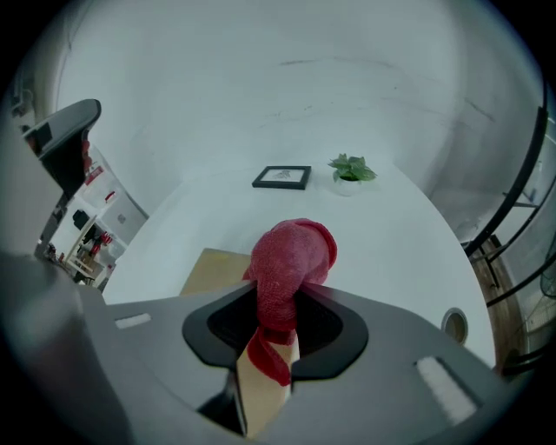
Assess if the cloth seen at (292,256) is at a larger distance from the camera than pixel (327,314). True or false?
true
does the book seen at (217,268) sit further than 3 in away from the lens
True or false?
true
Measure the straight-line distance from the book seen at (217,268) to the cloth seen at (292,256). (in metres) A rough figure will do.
0.12 m
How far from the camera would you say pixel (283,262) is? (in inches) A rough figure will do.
3 in
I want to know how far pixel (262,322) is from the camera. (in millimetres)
83 mm
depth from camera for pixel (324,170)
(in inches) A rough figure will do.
15 in
